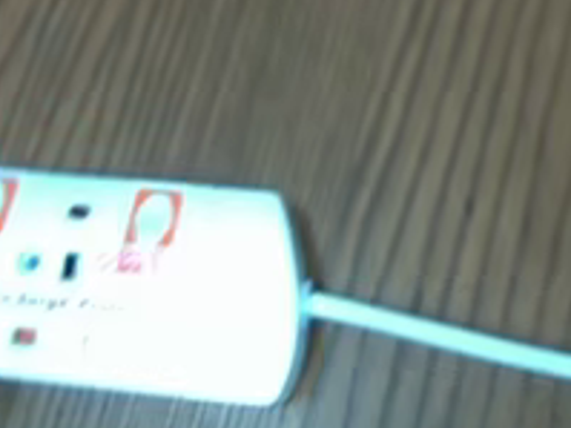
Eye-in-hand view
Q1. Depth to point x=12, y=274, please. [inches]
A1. About 11.5 in.

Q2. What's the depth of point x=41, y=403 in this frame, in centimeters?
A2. Point x=41, y=403 sits about 31.1 cm away.

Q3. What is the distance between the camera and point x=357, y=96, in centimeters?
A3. 31.6 cm or so.

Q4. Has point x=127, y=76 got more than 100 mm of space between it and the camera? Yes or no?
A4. Yes.

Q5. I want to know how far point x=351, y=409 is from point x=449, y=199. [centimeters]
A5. Roughly 7.5 cm in a straight line.

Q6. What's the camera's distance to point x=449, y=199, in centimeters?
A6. I'd estimate 30.4 cm.

